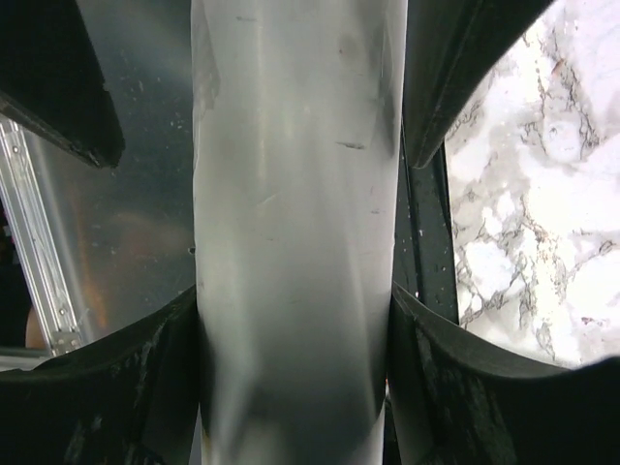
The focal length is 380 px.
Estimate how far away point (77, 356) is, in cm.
7.5
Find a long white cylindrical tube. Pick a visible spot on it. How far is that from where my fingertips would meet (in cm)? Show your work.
Where the fingertips would meet: pixel (296, 284), depth ≈ 14.9 cm
Long white cylindrical tube: pixel (297, 77), depth ≈ 8.6 cm
Forward = object depth − fingertip depth = 8.6 − 14.9 = -6.3 cm
Right of the fingertips ≈ 0.3 cm
Down from the fingertips ≈ -5.5 cm
Straight-line distance = √(forward² + right² + down²) = √((-6.3)² + 0.3² + (-5.5)²) = 8.4 cm
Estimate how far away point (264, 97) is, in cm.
8.7
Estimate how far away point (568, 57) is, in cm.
29.9
